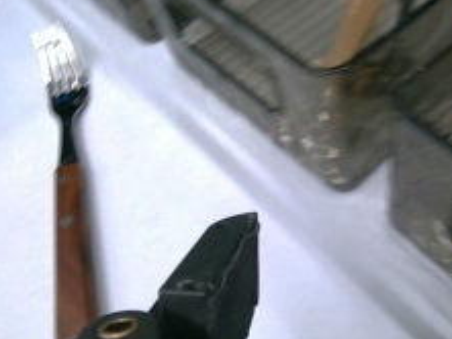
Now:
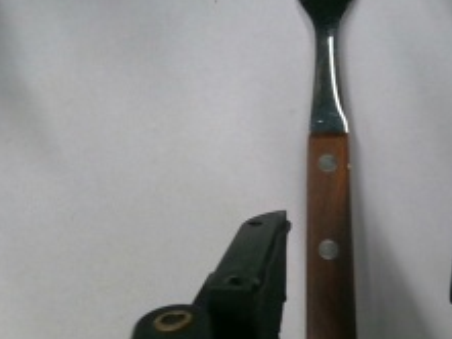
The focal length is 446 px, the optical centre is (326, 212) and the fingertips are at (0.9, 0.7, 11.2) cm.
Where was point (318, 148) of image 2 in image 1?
[59, 173]
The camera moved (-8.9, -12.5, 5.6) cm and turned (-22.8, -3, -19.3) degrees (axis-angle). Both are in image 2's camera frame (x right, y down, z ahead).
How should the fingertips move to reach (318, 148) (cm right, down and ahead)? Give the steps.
Same point in image 1: (59, 173)
Lens distortion: small
Corrected for the turn = (59, 173) rotated by (22.8, 3, 19.3) degrees = (112, -116)
Parallax in y = -116 - 148 = -264 px
Pixels from centre = -116 - 212 = -328 px
Depth = (focal length * move down - pixels from centre * move ahead) / parallax = (446 * (-12.5) - (-328) * 5.6) / (-264) = (-5575 - (-1836.8)) / (-264) = -3738.2 / (-264) = 14.2 cm
Right of the camera = (x - centre x) * depth / focal length = (318 - 326) * 14.2 / 446 = -0.3 cm
Down from the camera = (y - centre y) * depth / focal length = (148 - 212) * 14.2 / 446 = -2.0 cm
From the fingertips = (right, down, depth) - fingertips = (-0.3, -2.0, 14.2) - (0.9, 0.7, 11.2) = (-1.2, -2.7, 3.0) cm
Between the fingers? no
